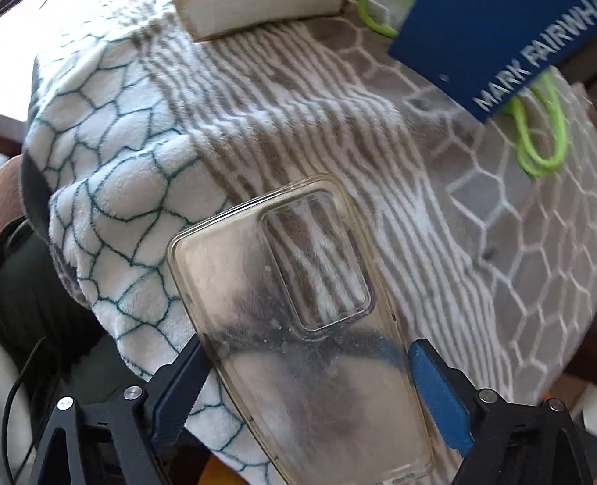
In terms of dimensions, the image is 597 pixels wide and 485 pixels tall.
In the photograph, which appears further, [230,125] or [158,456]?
[230,125]

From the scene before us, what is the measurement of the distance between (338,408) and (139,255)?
0.109 metres

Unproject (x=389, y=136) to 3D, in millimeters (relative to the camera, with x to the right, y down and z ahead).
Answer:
(39, -47, 106)

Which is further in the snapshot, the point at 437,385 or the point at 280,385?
the point at 280,385

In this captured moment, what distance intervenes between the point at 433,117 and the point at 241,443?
0.176 metres

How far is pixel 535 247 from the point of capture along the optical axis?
10.7 centimetres

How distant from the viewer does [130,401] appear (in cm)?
6.2

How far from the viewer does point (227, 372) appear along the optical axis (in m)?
0.101

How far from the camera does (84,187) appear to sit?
0.098m

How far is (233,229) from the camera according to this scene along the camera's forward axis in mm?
98

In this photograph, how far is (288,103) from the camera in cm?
10.4

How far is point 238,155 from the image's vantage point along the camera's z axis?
0.328 ft

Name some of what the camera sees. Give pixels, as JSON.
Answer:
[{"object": "strap", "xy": [560, 142]}, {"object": "clear phone case", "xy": [318, 411]}]

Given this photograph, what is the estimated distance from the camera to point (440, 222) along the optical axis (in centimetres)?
10.6

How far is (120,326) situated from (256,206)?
3.09 inches

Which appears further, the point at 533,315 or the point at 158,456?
the point at 533,315

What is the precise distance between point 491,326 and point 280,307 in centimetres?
10.2

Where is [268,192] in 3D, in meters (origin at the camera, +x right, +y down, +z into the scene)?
(-0.011, -0.019, 0.099)
